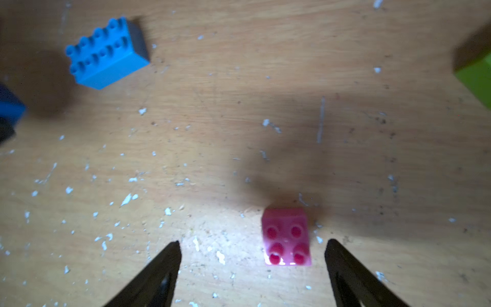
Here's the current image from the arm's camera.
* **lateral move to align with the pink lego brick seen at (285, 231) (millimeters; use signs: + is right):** +25
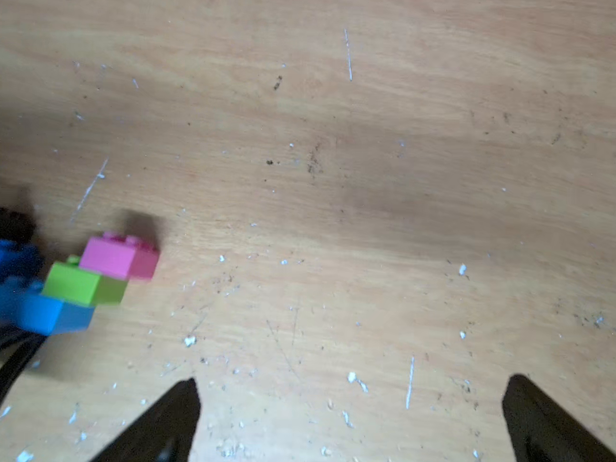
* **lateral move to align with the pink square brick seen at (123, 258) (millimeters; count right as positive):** -139
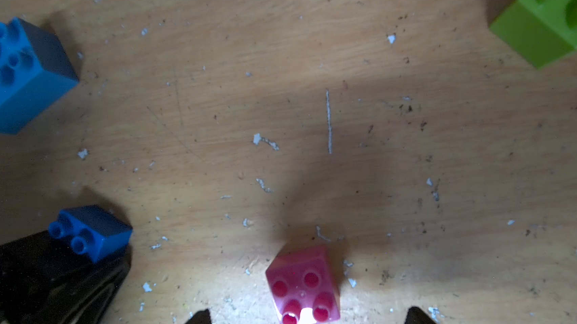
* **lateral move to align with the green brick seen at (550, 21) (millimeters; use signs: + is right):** +100
